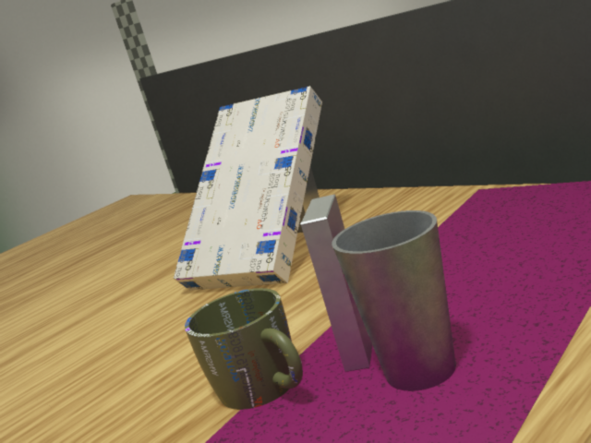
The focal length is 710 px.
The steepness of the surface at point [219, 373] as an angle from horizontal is 84°.
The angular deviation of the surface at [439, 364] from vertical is 6°.
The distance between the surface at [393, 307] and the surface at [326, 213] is 9.1 centimetres.
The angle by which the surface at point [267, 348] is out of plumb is 3°.
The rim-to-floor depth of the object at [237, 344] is 6.7 centimetres.
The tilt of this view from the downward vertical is 74°.
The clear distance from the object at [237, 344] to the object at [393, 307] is 5.2 centimetres.
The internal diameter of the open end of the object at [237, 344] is 7.2 centimetres.
